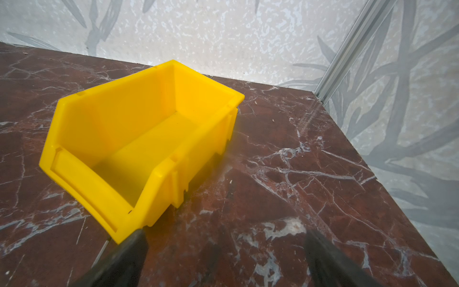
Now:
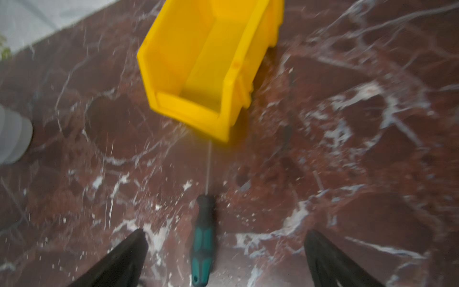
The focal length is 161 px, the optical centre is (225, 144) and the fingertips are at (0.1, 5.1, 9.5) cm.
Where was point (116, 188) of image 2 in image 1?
out of view
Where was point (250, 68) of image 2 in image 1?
[189, 167]
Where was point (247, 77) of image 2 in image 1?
[182, 175]
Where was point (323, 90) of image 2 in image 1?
[256, 212]
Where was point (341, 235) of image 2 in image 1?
out of view
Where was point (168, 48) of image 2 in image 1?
[109, 112]
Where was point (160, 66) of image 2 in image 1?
[86, 123]
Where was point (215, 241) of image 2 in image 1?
out of view
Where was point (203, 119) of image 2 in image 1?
[107, 208]
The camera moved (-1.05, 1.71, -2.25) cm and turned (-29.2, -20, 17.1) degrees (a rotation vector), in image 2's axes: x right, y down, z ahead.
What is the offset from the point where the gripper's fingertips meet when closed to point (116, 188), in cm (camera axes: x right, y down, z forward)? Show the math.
Match in image 1: out of view, so can't triangulate
Depth by eye ≈ 24.5 cm
Right of the camera ≈ -16.6 cm
Down from the camera ≈ 6.3 cm
Offset = (right, down, depth) - fingertips = (-16.6, 6.3, 24.5) - (0.1, 5.1, 9.5) = (-16.7, 1.2, 15.0) cm
Would closing now pinch that exact spot? no
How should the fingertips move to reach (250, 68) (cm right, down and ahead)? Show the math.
Match in image 1: (189, 167)
Lens distortion: small, but non-square pixels can throw off triangulation
Depth by eye ≈ 18.4 cm
Right of the camera ≈ 2.9 cm
Down from the camera ≈ -8.0 cm
Offset = (right, down, depth) - fingertips = (2.9, -8.0, 18.4) - (0.1, 5.1, 9.5) = (2.8, -13.1, 8.9) cm
Would closing now pinch that exact spot? no
